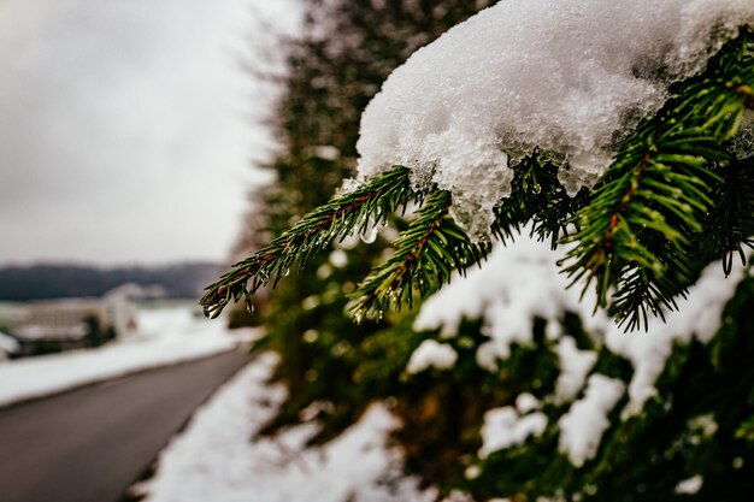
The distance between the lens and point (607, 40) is 23 centimetres.
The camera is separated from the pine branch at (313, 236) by 24 centimetres.
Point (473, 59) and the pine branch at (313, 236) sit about 11 centimetres from each other.
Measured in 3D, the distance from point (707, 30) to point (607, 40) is 4 centimetres.
